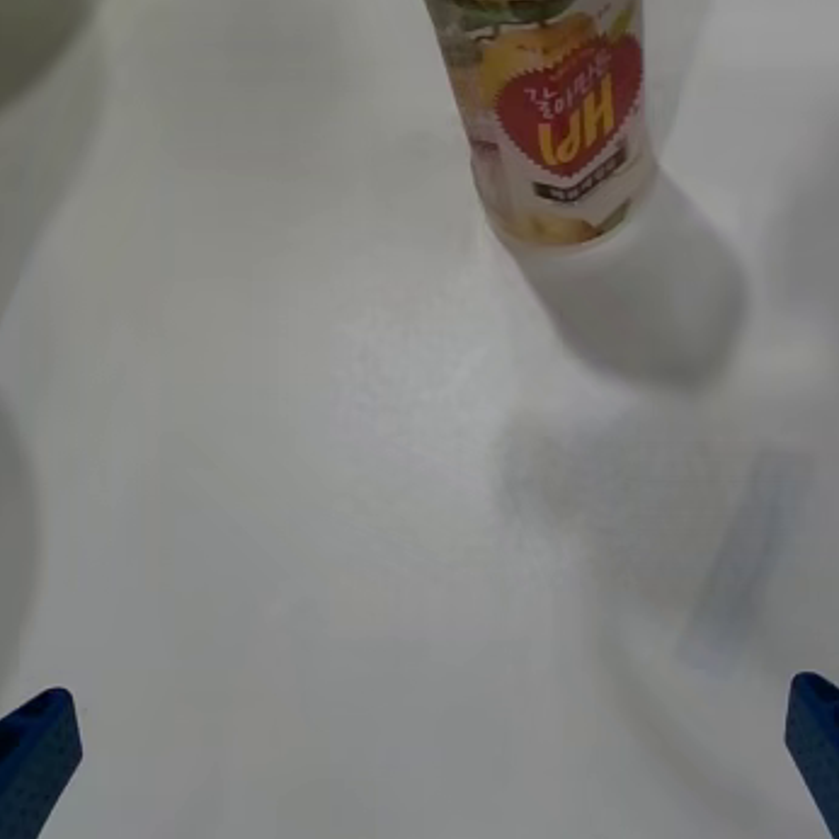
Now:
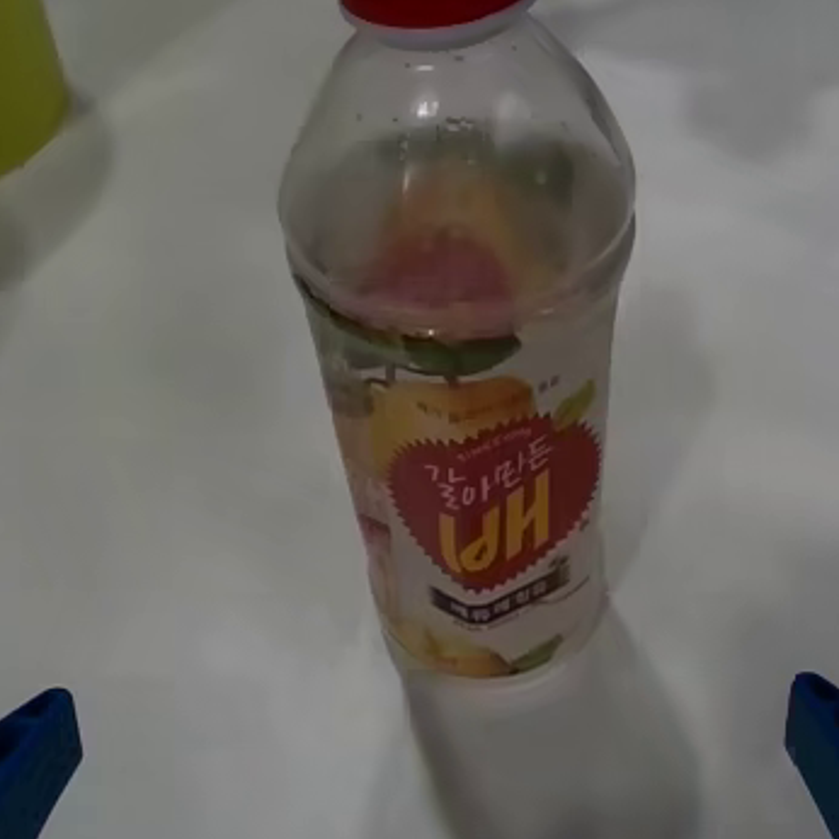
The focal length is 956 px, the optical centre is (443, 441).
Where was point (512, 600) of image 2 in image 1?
[593, 177]
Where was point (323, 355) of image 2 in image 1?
[440, 26]
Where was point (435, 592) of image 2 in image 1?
[537, 185]
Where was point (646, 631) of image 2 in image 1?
[689, 183]
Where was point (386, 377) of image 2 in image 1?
[492, 32]
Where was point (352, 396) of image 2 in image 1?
[465, 52]
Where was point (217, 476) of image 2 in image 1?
[326, 147]
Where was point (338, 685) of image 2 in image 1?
[471, 276]
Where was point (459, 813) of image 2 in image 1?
[581, 338]
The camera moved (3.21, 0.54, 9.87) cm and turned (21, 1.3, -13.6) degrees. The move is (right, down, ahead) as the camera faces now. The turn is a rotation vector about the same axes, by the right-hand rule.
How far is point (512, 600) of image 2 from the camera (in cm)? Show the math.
Same point in image 1: (593, 177)
Lens distortion: small
Without the rotation = (593, 177) rotated by (-21, -1.3, 13.6) degrees = (582, 570)
Disparity in x = 582 - 512 = 70 px
Pixels from centre = 582 - 443 = 139 px
Depth = (focal length * move right - pixels from centre * move ahead) / disparity = (956 * 3.21 - 139 * 9.87) / 70 = (3068.76 - 1371.93) / 70 = 1696.83 / 70 = 24.2 cm
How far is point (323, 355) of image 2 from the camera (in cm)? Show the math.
Same point in image 1: (440, 26)
Lens distortion: small
Without the rotation = (440, 26) rotated by (-21, -1.3, 13.6) degrees = (469, 404)
Disparity in x = 469 - 323 = 146 px
Pixels from centre = 469 - 443 = 26 px
Depth = (focal length * move right - pixels from centre * move ahead) / disparity = (956 * 3.21 - 26 * 9.87) / 146 = (3068.76 - 256.62) / 146 = 2812.14 / 146 = 19.3 cm
